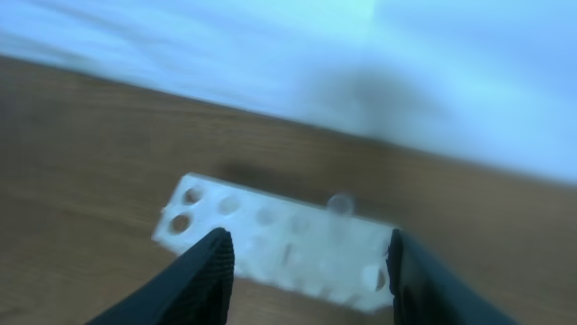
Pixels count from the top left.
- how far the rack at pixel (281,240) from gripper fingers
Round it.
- 0.15 meters
